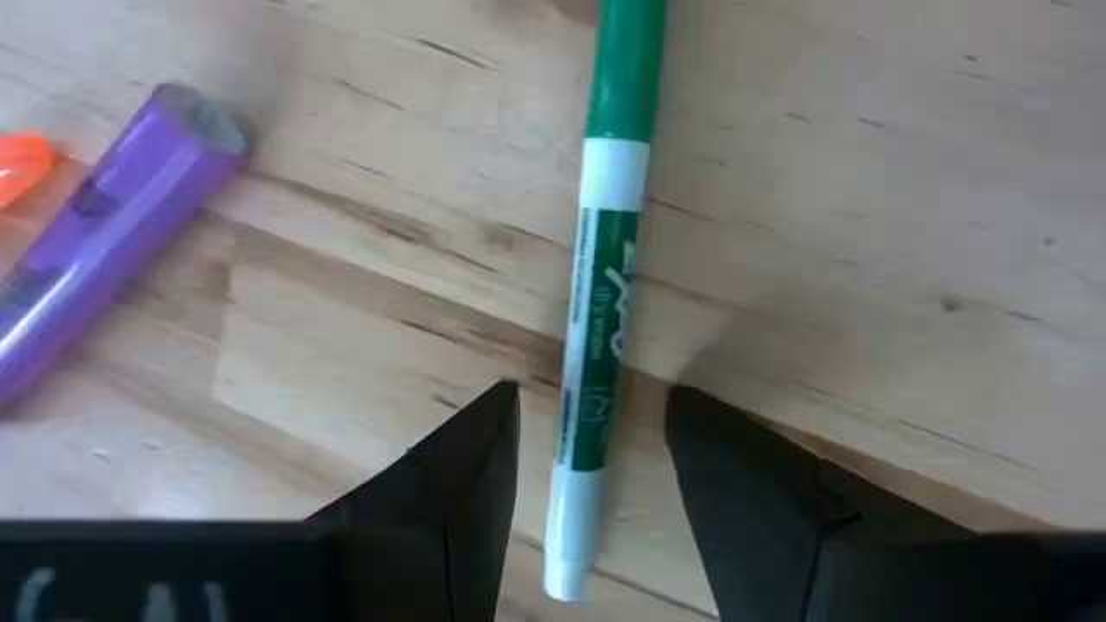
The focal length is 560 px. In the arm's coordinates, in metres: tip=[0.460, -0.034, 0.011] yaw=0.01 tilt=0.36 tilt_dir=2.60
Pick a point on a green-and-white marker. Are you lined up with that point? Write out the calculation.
Green-and-white marker: at (603, 296)
Going straight down, the gripper lands at: (608, 413)
Offset right in the image: about 0.001 m
Offset up in the image: about 0.024 m
Image right, in the arm's axes = (cos(yaw), sin(yaw)) = (cos(0.01), sin(0.01)) = (1.000, 0.010)
Image up, in the arm's axes = (-sin(yaw), cos(yaw)) = (-0.010, 1.000)
Move = offset right * image right + offset up * image up = 0.001 * (1.000, 0.010) + 0.024 * (-0.010, 1.000) = (0.001, 0.024) m
New position = tip + move = (0.460, -0.034) + (0.001, 0.024) = (0.461, -0.010) m
Length of the move = sqrt(0.001^2 + 0.024^2) = 0.024 m
Lined up (within 0.02 m)? 0.024 >= 0.02, so no
